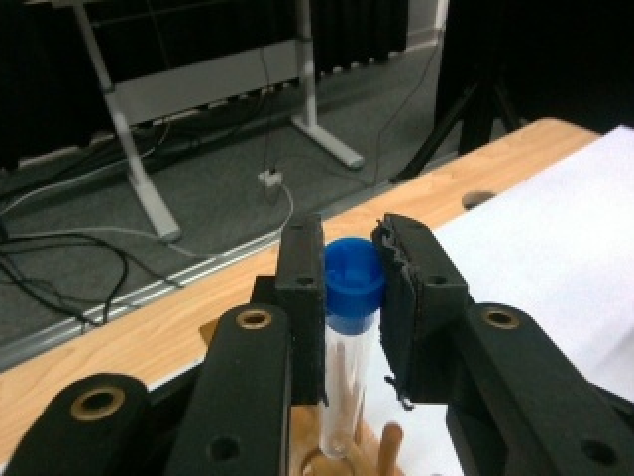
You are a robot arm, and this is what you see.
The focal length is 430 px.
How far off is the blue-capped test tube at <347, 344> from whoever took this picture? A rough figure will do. 0.1 meters.
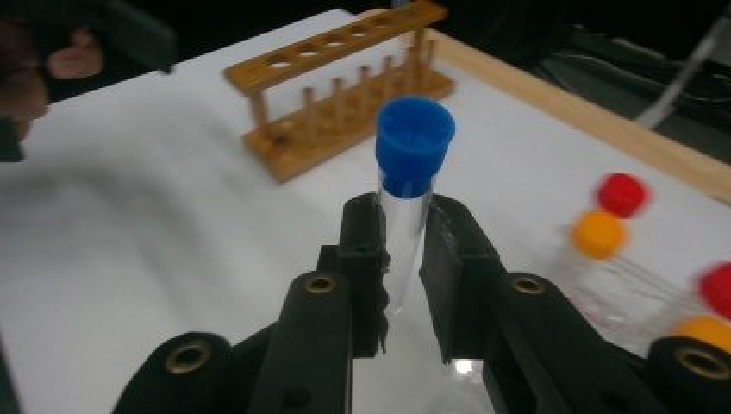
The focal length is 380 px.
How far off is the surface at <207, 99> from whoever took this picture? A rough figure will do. 0.4 meters.
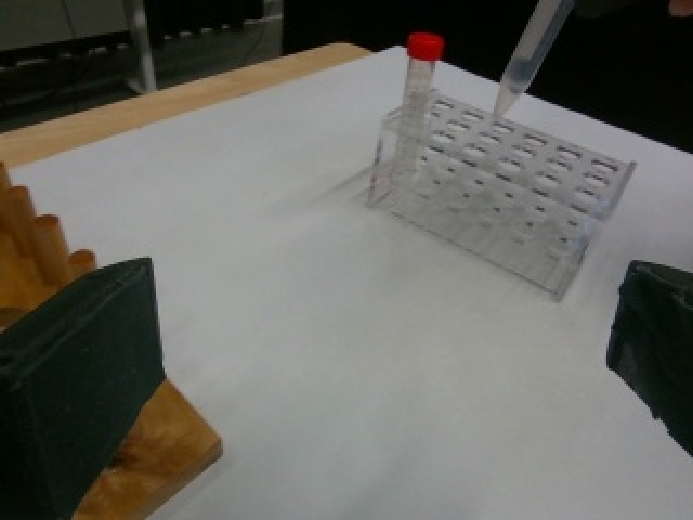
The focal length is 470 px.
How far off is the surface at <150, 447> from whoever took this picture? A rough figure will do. 0.2 meters.
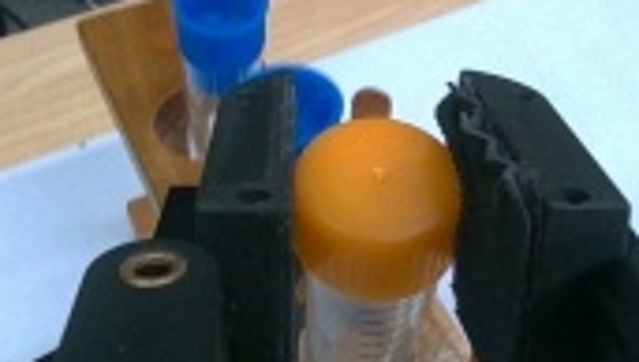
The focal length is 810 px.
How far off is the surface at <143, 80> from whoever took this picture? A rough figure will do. 0.2 meters.
